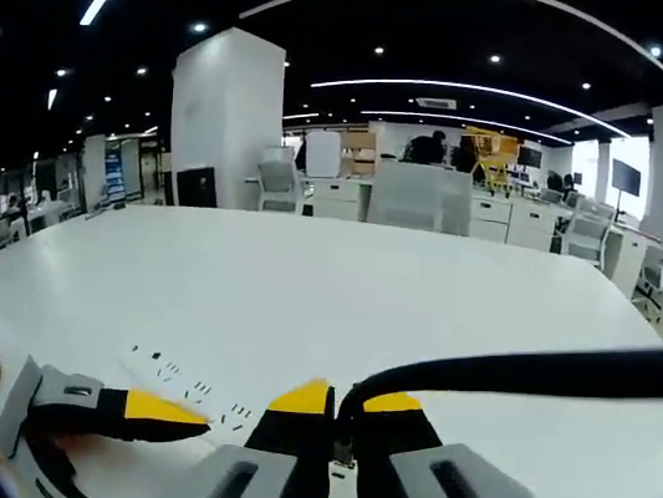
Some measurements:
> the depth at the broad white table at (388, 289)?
0.36 m from the camera.
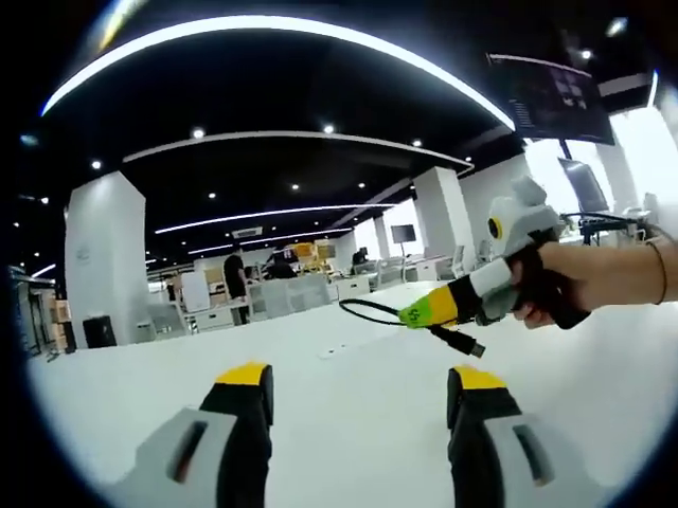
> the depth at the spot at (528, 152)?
3.31 m from the camera.
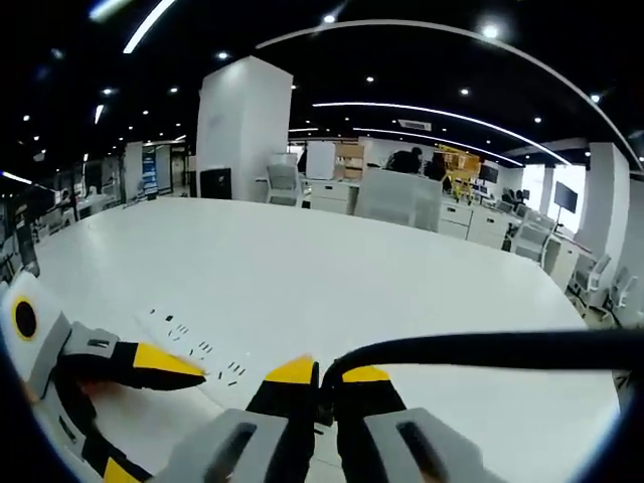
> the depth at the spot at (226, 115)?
2.11 m from the camera.
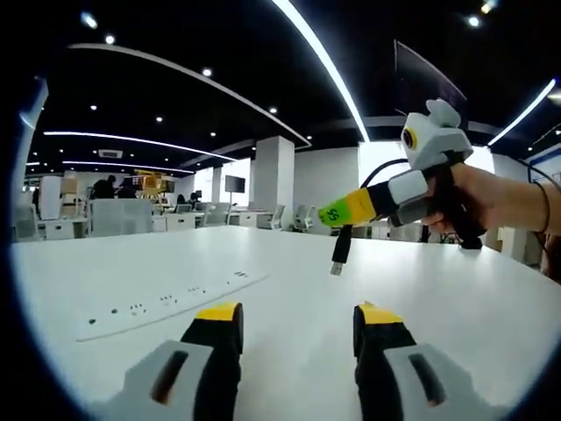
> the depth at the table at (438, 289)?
0.19 m from the camera.
